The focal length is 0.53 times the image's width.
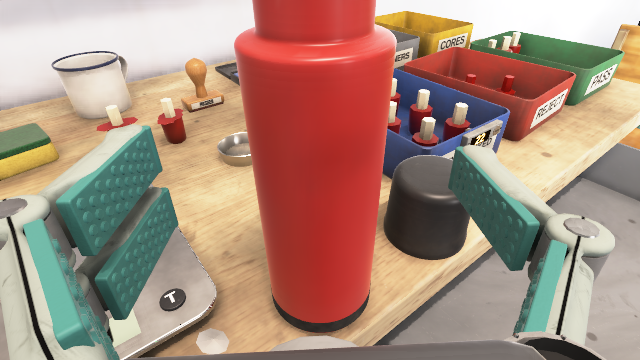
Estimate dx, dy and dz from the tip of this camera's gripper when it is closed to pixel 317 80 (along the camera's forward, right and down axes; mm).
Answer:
(5, 3, -38)

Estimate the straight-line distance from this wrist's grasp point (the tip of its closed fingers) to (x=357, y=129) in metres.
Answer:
0.038

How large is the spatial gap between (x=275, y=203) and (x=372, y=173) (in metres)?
0.053

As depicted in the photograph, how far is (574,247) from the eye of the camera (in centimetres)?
8.4

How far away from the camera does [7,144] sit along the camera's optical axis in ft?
1.348

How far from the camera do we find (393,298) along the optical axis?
27.0 cm

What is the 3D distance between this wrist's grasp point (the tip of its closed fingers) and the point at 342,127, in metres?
0.032

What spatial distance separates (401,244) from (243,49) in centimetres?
21.9

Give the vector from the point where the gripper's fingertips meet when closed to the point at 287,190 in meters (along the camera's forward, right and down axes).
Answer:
(0.041, -0.013, 0.006)

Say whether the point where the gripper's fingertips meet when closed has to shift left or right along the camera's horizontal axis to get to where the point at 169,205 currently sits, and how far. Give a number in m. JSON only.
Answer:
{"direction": "left", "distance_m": 0.056}

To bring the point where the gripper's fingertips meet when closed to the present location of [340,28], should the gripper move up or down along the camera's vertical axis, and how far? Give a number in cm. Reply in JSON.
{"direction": "up", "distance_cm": 5.9}

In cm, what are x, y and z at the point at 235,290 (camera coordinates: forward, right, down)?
(27.8, -6.8, 8.8)

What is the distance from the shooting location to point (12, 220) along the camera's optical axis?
0.246 ft

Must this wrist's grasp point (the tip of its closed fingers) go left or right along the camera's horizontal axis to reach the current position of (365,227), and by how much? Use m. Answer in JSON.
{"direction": "right", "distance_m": 0.030}

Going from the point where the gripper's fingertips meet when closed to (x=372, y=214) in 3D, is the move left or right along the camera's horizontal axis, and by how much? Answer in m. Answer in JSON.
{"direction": "right", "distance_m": 0.034}

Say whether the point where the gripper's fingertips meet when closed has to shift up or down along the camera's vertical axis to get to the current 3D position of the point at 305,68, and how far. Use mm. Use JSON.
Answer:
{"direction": "up", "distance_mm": 42}

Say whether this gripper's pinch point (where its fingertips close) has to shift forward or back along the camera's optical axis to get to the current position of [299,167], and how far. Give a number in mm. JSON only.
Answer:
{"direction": "forward", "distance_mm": 30}

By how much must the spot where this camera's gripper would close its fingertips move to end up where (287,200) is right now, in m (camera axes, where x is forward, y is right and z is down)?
(0.045, -0.013, 0.011)

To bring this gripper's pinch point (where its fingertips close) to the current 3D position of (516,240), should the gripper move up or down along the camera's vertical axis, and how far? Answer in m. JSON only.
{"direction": "down", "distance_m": 0.018}

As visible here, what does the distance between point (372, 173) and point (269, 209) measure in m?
0.060
